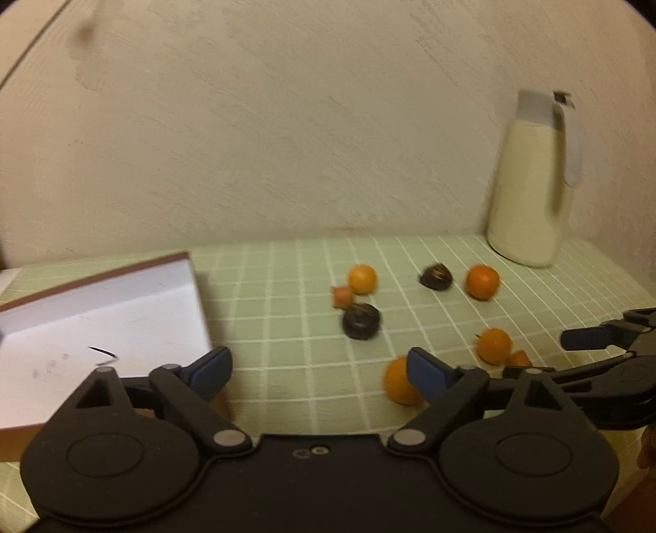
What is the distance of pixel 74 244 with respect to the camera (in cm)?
42.6

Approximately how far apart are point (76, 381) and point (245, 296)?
21.1 centimetres

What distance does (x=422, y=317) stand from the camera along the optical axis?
11.98 inches

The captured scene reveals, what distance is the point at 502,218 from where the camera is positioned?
406mm

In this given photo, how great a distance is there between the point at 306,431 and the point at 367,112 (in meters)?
0.405

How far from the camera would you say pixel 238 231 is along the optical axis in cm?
46.5

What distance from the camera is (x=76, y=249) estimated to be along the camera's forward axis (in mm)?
433

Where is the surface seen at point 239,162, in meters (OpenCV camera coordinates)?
(-0.120, -0.166, 0.411)

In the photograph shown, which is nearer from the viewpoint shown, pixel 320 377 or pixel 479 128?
pixel 320 377

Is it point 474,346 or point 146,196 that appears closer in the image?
point 474,346

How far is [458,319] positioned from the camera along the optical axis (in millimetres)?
299

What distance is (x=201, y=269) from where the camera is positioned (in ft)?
1.261

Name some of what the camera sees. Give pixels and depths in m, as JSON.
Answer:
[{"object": "box", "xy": [102, 323], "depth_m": 0.281}, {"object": "orange", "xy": [396, 381], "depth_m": 0.205}]

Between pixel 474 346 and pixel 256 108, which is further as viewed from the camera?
pixel 256 108

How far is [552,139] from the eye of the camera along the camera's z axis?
11.56 inches

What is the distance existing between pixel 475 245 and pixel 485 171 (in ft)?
0.442

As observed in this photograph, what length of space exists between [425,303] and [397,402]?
0.142 m

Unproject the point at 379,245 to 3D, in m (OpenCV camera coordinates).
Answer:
(0.084, -0.046, 0.441)
